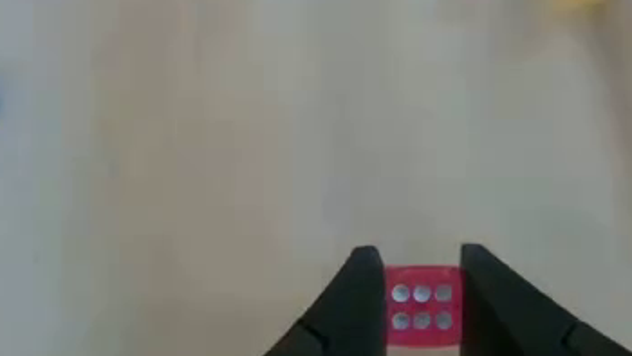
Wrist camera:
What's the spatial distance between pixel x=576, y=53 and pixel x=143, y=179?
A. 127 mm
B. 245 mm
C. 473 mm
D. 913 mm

A

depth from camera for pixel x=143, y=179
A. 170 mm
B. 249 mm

A

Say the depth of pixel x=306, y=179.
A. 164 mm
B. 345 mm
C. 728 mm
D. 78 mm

A

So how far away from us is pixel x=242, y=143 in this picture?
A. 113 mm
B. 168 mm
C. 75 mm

B

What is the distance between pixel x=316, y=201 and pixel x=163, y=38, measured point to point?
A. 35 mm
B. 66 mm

B

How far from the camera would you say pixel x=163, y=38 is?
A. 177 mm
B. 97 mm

A

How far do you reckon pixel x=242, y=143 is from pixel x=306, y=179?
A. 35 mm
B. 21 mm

B

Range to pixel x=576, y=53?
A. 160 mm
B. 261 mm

A

